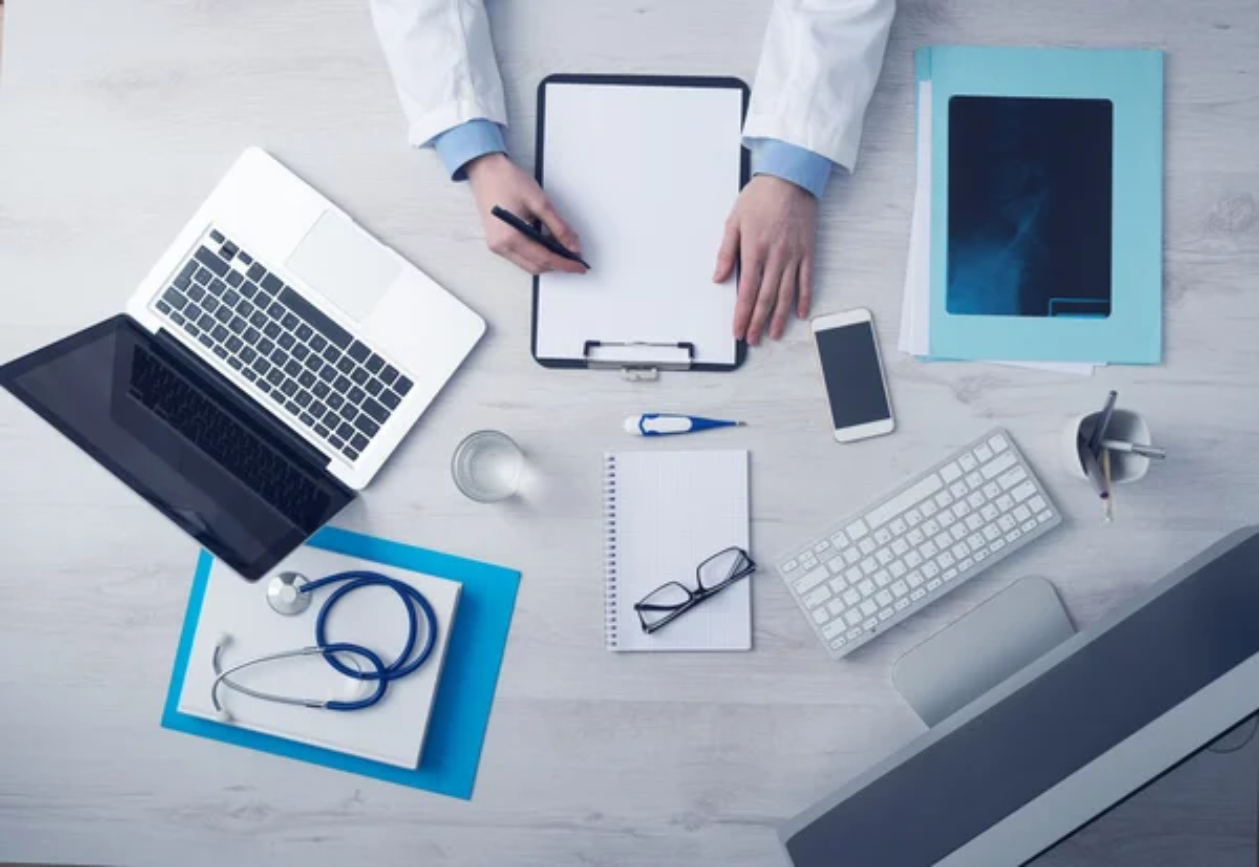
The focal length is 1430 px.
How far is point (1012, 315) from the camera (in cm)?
151.9
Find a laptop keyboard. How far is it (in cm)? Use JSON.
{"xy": [284, 347], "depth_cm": 150.7}
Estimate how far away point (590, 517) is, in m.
1.519
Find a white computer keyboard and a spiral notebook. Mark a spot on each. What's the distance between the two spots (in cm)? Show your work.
White computer keyboard: pixel (920, 542), depth: about 150.1 cm
Spiral notebook: pixel (674, 544), depth: about 150.9 cm
Difference across the image: about 25.8 cm
Depth difference = 150.9 - 150.1 = 0.8 cm
Straight-line distance = sqrt(difference across the image^2 + depth difference^2) = sqrt(25.8^2 + 0.8^2) = 25.8 cm
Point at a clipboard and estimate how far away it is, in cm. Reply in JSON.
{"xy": [641, 221], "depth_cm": 151.8}
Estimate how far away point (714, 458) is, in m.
1.517
